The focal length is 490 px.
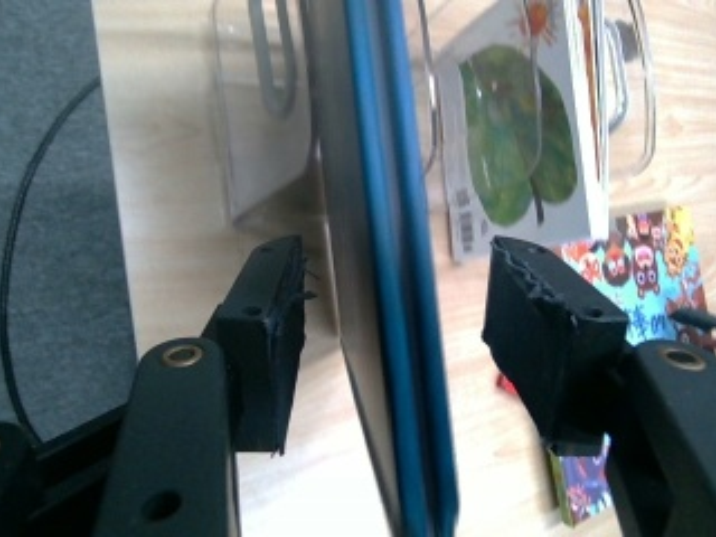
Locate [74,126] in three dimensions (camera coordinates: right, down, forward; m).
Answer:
(-0.513, -0.257, 0.865)

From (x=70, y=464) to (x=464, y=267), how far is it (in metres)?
0.374

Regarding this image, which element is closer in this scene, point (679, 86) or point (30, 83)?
point (679, 86)

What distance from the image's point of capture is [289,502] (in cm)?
32.6

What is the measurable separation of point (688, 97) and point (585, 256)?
1.051ft

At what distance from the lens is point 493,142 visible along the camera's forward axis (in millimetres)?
333

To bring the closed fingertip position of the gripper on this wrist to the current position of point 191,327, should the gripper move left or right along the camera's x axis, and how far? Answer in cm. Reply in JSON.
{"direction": "left", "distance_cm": 11.4}

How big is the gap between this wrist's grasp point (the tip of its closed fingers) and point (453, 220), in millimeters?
302

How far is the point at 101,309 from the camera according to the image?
85.3 cm

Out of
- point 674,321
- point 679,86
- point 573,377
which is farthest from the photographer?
point 679,86

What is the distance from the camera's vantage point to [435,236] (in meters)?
0.404

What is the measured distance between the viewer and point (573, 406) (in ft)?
0.263

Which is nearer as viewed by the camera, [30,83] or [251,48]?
[251,48]

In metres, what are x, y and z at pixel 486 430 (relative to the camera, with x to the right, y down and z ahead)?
(0.108, 0.136, 0.410)

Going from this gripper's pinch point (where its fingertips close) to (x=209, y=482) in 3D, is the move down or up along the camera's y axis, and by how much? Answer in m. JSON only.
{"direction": "down", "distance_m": 0.020}

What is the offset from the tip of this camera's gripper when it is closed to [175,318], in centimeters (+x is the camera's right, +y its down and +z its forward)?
(-12.3, 3.0, 19.2)

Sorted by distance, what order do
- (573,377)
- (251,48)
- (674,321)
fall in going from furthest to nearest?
(674,321) > (251,48) > (573,377)

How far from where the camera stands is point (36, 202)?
825mm

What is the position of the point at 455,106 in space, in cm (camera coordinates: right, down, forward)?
(7.5, -12.5, 37.4)

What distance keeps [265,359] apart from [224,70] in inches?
12.20

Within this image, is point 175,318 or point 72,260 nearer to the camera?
point 175,318

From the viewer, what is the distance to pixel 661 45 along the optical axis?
592 mm

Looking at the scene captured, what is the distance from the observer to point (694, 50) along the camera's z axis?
0.626 metres

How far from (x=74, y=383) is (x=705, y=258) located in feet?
3.153

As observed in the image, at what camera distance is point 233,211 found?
0.327 m

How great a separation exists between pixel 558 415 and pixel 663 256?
524 mm

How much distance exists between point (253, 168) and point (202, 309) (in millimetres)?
103
